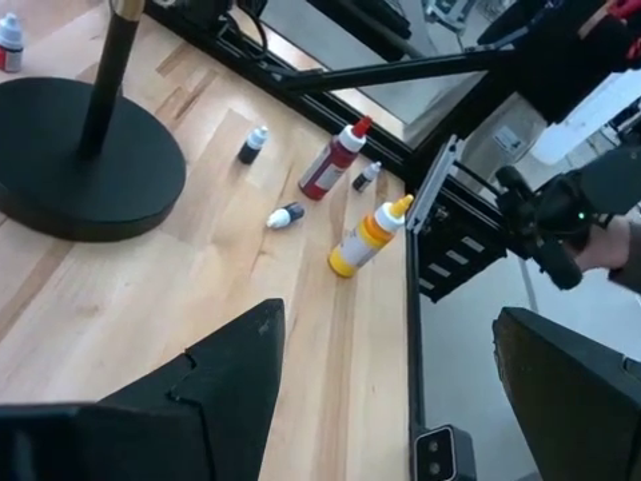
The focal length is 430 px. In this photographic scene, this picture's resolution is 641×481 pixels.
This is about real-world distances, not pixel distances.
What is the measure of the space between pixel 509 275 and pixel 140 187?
260.6cm

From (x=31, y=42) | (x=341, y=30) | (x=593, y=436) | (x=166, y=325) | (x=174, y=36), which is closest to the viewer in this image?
(x=593, y=436)

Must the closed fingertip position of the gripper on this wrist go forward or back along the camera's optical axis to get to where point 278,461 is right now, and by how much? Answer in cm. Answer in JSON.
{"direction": "forward", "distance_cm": 20.8}

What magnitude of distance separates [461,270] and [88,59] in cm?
62.8

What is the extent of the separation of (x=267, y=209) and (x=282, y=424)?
0.722 ft

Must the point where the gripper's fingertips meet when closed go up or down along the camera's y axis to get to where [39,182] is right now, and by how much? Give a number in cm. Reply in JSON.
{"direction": "up", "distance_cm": 6.1}

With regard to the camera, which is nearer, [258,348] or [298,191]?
[258,348]

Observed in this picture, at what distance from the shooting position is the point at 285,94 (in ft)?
1.974

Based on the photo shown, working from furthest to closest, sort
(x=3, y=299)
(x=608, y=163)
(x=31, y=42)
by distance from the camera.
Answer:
(x=31, y=42) → (x=608, y=163) → (x=3, y=299)

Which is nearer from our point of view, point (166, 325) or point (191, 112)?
point (166, 325)

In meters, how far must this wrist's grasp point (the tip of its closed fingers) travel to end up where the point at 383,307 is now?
0.374

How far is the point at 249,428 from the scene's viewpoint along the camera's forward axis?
3.14 inches

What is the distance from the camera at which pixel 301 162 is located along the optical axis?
55.1 cm

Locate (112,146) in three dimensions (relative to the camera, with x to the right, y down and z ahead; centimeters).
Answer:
(-16.9, -7.7, 36.8)

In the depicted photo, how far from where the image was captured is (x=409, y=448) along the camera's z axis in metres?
0.382

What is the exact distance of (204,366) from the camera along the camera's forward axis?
0.231ft

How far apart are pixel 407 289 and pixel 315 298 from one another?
0.142 metres

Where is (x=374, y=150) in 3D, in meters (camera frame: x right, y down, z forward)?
(0.082, -0.135, 0.648)

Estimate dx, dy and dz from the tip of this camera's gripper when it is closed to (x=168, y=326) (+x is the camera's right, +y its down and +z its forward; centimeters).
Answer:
(-13.2, 4.5, 22.5)

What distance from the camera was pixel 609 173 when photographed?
37.8 centimetres

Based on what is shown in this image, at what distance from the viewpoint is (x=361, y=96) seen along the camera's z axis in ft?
2.458

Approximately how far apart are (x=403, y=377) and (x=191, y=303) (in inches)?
8.66

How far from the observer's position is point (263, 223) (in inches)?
17.76

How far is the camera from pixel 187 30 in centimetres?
56.1

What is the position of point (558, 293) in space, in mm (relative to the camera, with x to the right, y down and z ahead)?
(1629, 361, 2819)

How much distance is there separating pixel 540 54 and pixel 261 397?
57.3cm

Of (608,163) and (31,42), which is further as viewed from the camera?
(31,42)
